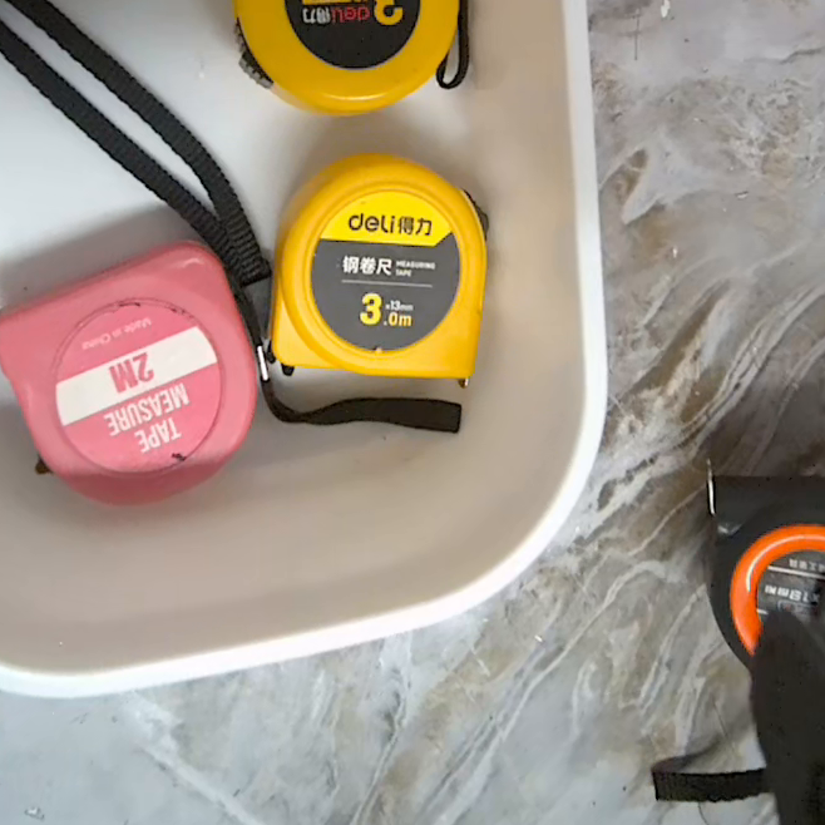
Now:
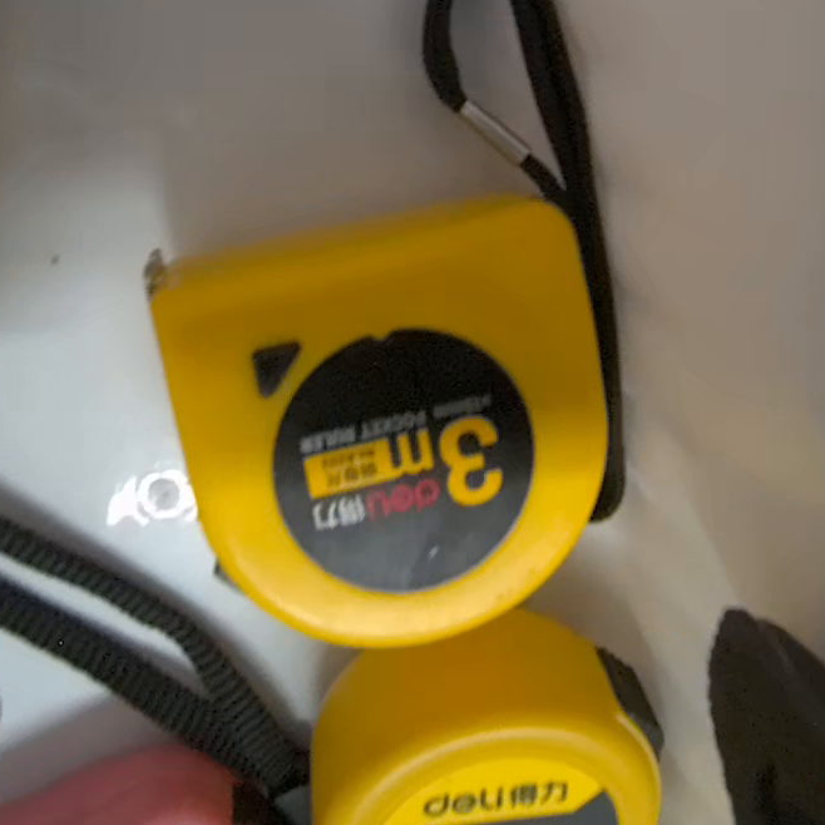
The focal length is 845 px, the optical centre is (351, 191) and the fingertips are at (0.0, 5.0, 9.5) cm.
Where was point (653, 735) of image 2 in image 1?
[483, 221]
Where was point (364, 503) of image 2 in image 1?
[329, 12]
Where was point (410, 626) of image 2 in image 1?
[348, 95]
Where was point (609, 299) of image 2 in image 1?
out of view
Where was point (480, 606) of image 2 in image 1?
[386, 89]
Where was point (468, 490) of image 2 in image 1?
[384, 17]
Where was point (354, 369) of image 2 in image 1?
out of view
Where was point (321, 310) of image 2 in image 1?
out of view
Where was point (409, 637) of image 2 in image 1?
[346, 103]
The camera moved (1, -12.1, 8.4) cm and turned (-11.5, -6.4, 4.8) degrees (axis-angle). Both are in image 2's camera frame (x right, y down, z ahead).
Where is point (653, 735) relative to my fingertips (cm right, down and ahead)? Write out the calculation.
Same point in image 1: (483, 221)
Lens distortion: small
Without the rotation = (483, 221) rotated by (11.5, 6.4, -4.8) degrees = (580, 33)
Shift in y = 33 - 735 = -702 px
Pixels from centre = 33 - 191 = -158 px
Depth = (focal length × move down - pixels from centre × move ahead) / shift = (845 × (-12.1) - (-158) × 8.4) / (-702) = (-10224.5 - (-1327.2)) / (-702) = -8897.3 / (-702) = 12.7 cm
Right of the camera ≈ 4.5 cm
Down from the camera ≈ 7.7 cm
Offset = (right, down, depth) - fingertips = (4.5, 7.7, 12.7) - (0.0, 5.0, 9.5) = (4.5, 2.7, 3.2) cm
Between the fingers? no
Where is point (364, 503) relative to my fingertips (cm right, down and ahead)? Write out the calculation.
Same point in image 1: (329, 12)
Lens distortion: small
Without the rotation = (329, 12) rotated by (11.5, 6.4, -4.8) degrees = (402, -178)
Shift in y = -178 - 503 = -681 px
Pixels from centre = -178 - 191 = -369 px
Depth = (focal length × move down - pixels from centre × move ahead) / shift = (845 × (-12.1) - (-369) × 8.4) / (-681) = (-10224.5 - (-3099.6)) / (-681) = -7124.9 / (-681) = 10.5 cm
Right of the camera ≈ 0.2 cm
Down from the camera ≈ 3.6 cm
Offset = (right, down, depth) - fingertips = (0.2, 3.6, 10.5) - (0.0, 5.0, 9.5) = (0.2, -1.4, 1.0) cm
Between the fingers? maybe
